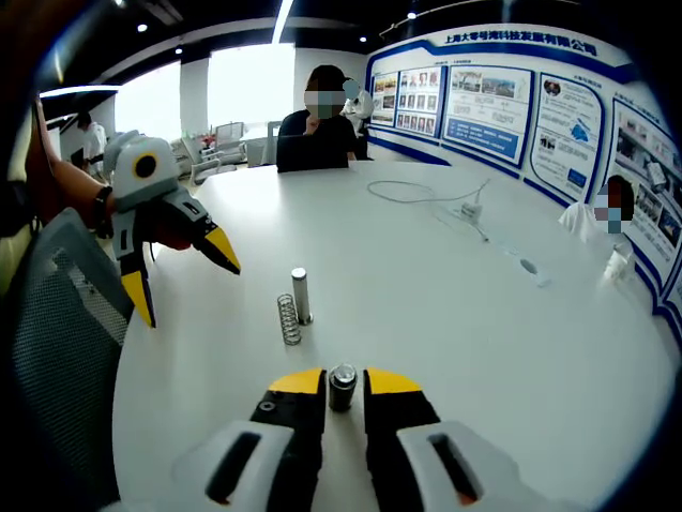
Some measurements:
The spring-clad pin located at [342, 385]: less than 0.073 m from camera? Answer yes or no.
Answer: no
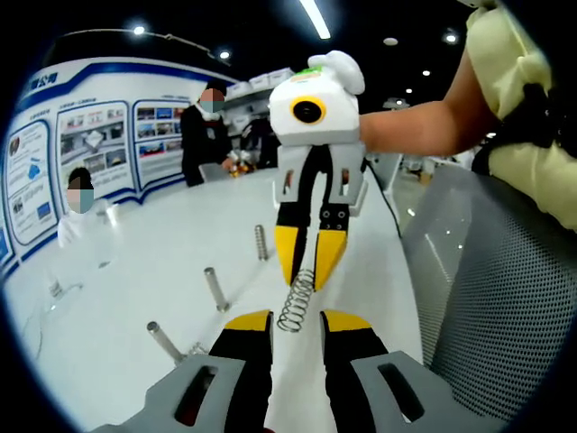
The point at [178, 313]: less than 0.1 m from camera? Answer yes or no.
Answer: no
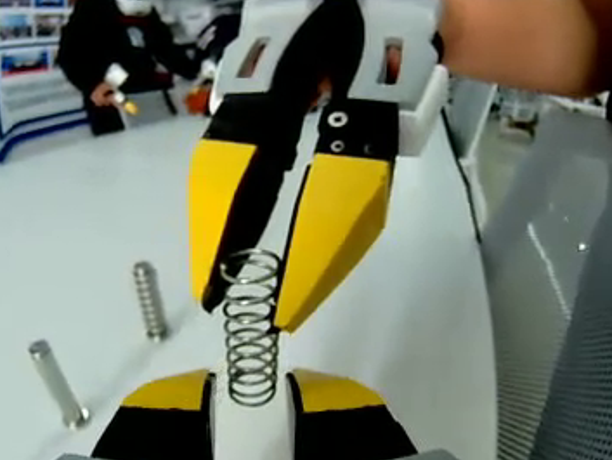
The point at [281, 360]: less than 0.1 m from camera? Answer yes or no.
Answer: no
